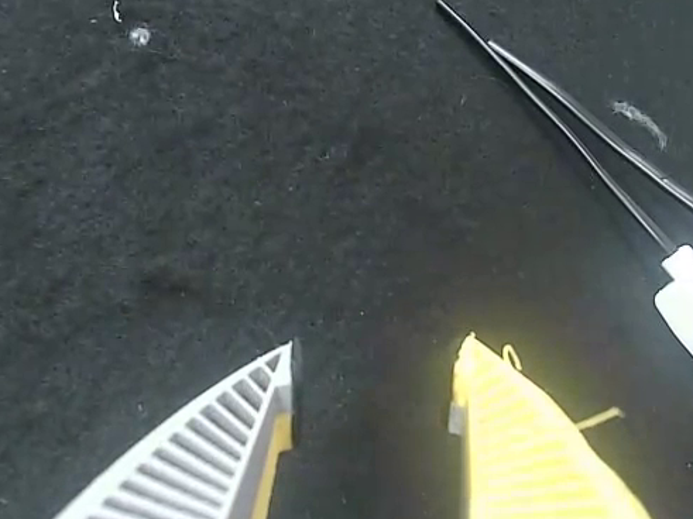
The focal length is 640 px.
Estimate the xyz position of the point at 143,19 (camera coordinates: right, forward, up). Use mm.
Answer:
(-66, 211, 78)

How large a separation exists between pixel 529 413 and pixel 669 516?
113 millimetres

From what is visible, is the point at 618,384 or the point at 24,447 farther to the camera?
the point at 618,384

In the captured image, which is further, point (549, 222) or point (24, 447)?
point (549, 222)

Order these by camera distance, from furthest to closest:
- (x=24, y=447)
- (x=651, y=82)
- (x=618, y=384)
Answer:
(x=651, y=82), (x=618, y=384), (x=24, y=447)

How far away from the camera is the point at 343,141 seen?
0.211 m

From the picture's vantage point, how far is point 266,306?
0.598ft

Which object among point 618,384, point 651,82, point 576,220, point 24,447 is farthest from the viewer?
point 651,82

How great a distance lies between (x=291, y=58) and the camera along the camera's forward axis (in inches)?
8.64

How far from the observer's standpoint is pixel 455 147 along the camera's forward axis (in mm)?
223

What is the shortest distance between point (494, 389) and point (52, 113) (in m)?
0.149

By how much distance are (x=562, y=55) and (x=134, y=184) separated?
0.173 m

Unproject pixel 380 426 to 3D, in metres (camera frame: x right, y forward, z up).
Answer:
(0.009, 0.177, -0.046)

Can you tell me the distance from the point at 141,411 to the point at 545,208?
0.146m

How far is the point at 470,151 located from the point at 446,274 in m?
0.049

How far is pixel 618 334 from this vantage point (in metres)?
0.209

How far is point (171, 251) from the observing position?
182mm

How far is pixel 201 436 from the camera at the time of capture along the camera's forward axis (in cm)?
10.2

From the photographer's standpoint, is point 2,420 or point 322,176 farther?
point 322,176

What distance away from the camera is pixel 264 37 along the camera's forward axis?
0.723 ft

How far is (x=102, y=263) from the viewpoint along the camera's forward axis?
17.6 centimetres

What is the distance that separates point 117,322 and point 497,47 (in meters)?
0.171

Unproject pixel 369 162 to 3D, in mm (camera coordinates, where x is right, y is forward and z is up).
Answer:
(7, 211, 32)
